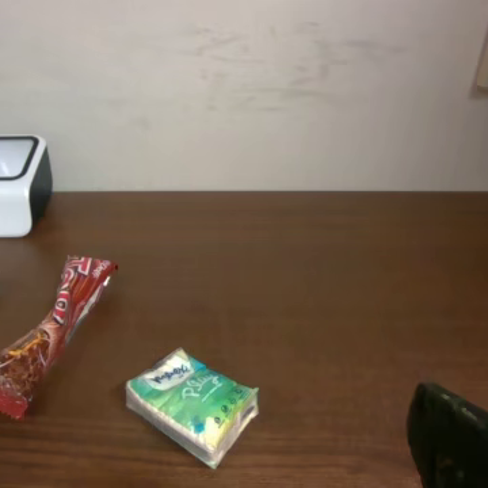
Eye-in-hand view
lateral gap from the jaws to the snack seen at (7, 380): left by 0.129 m
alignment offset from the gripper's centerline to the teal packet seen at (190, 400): left by 0.001 m and down by 0.132 m
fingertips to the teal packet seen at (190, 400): 0.190 m
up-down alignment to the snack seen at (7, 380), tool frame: down by 0.142 m
